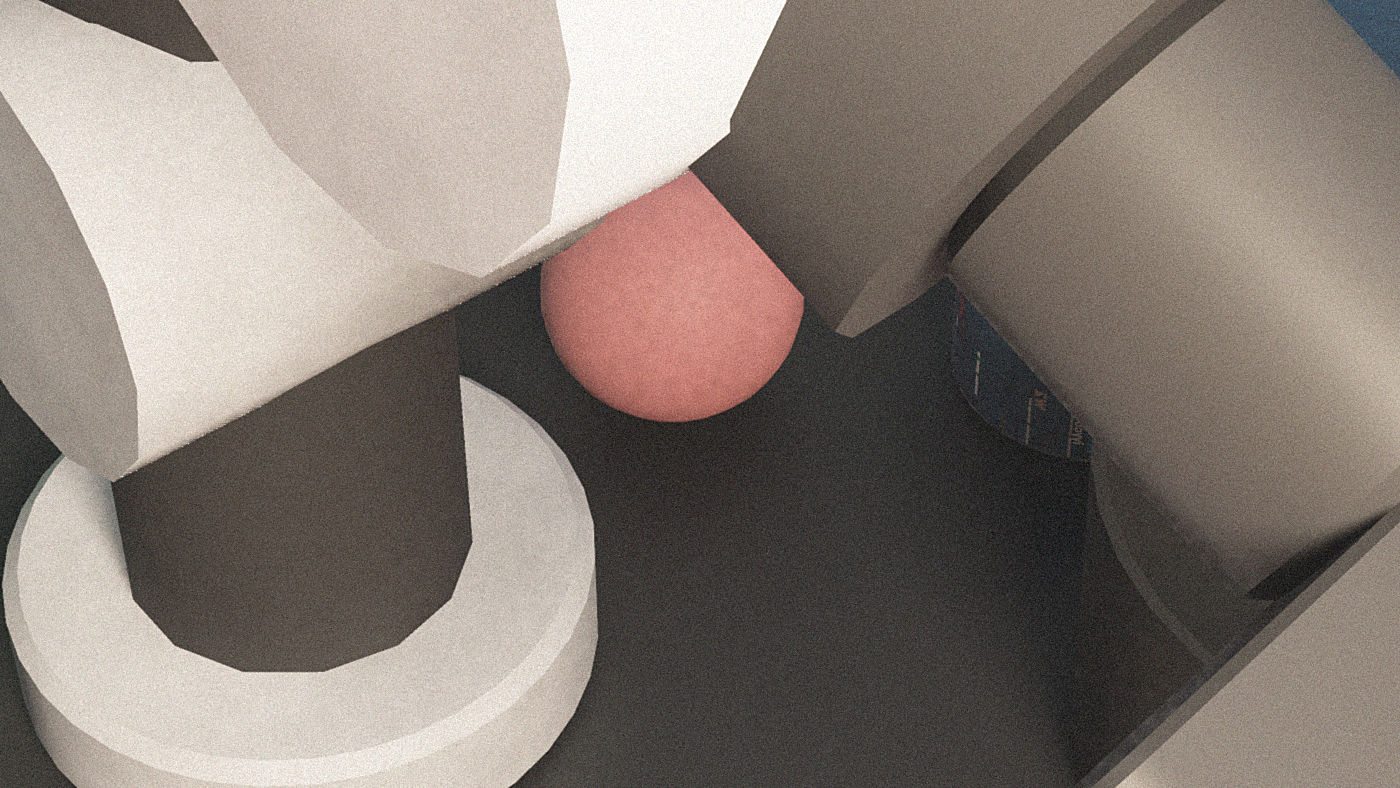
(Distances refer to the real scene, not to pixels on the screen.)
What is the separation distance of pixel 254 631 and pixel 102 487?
7.3 centimetres

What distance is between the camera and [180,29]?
630mm

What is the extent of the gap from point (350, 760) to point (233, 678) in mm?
36

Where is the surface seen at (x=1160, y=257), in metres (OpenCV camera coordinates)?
(0.049, -0.015, 0.355)

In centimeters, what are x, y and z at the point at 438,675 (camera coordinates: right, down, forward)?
(-5.9, 6.3, 74.9)

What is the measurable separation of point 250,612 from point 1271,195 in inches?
16.56

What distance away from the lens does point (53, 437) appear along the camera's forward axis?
0.696 m

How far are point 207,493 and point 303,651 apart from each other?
0.053 meters

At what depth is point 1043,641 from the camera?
0.802 metres

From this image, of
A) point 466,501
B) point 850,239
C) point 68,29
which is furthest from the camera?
point 466,501

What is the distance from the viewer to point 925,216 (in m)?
0.352

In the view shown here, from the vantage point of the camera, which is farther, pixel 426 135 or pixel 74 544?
pixel 74 544

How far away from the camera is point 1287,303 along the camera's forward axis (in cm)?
35.2

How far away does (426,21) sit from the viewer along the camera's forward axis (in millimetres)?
357

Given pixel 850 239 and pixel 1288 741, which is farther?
pixel 850 239

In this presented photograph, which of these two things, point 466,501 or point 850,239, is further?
point 466,501

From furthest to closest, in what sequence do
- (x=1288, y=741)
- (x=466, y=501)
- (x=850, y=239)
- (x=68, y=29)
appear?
1. (x=466, y=501)
2. (x=68, y=29)
3. (x=850, y=239)
4. (x=1288, y=741)

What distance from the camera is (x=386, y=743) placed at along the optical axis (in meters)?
0.736

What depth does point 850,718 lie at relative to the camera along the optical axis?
785 millimetres

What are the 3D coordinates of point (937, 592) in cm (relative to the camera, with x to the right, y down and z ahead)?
(5.8, 4.8, 81.3)

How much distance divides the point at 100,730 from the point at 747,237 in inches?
7.82

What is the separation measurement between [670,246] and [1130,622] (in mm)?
171

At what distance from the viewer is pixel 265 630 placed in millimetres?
740
